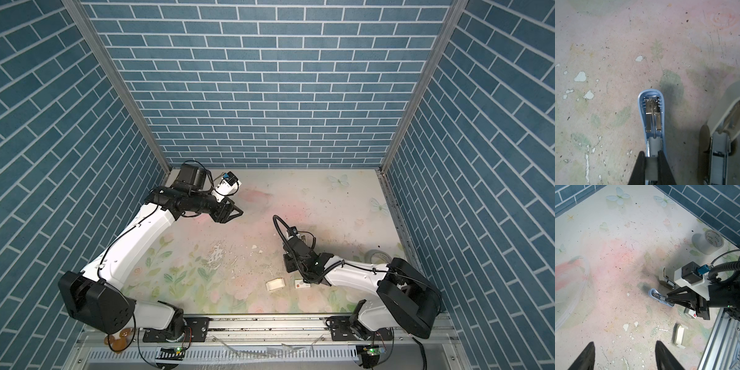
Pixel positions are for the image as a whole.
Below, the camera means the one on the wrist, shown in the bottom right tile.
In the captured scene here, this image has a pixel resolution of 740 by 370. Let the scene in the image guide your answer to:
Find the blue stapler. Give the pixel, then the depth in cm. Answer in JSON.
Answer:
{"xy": [657, 296], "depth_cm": 36.6}

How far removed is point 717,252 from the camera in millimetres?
578

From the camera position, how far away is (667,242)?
0.499 meters

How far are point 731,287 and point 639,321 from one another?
0.241m

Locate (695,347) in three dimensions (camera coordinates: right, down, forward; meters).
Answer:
(0.156, 0.218, 0.373)

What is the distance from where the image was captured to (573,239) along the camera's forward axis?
1.160ft

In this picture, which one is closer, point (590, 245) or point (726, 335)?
point (590, 245)

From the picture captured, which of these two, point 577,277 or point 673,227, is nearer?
point 577,277

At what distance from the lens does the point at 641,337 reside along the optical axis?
0.319 metres

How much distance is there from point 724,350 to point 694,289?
300 mm

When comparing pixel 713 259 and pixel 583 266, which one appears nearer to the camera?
pixel 583 266

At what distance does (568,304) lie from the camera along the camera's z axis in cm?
27.3

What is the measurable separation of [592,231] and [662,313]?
398mm

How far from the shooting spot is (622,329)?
12.01 inches

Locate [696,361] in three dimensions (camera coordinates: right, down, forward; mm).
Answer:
(152, 251, 357)

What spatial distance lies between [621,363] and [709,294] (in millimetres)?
285

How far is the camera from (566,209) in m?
0.391

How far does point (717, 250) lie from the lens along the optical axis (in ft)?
1.913
